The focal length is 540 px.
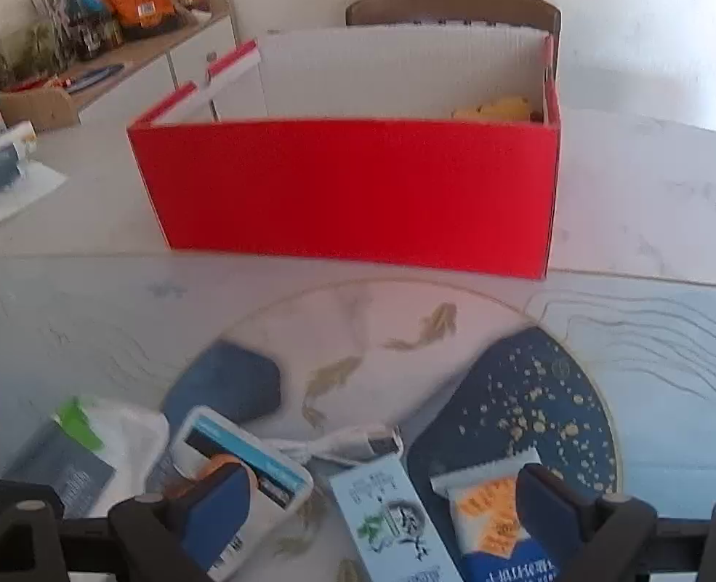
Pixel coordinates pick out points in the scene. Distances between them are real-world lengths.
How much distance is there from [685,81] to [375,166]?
3.580 feet

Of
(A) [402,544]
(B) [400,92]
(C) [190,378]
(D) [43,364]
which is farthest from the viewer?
(B) [400,92]

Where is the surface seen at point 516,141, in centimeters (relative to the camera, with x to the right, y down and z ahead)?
(8.1, -7.9, 26.6)

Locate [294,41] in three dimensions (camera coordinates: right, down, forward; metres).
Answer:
(-0.061, -0.234, 0.467)

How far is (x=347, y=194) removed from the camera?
321 mm

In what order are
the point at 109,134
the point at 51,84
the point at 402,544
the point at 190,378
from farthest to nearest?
the point at 51,84 → the point at 109,134 → the point at 190,378 → the point at 402,544

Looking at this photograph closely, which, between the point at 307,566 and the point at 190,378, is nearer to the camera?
the point at 307,566

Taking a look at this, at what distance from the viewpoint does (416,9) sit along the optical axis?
1.03 metres

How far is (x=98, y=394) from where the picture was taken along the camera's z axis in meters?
0.30

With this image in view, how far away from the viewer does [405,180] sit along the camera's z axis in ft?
0.99

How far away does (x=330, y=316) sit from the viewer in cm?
32.4

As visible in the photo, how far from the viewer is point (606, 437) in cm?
23.7

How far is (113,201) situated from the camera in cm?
48.6

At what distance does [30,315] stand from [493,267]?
34.7cm

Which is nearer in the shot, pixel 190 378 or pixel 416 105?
pixel 190 378

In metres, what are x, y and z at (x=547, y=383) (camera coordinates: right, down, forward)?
(0.099, 0.047, 0.267)

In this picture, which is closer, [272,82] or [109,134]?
[272,82]

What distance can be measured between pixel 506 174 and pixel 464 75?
0.21 m

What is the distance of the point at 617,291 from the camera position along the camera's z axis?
313 millimetres

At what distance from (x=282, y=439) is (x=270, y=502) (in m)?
0.04

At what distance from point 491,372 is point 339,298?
0.352 ft

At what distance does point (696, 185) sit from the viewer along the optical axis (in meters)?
0.40

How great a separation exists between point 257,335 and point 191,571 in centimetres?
25.8
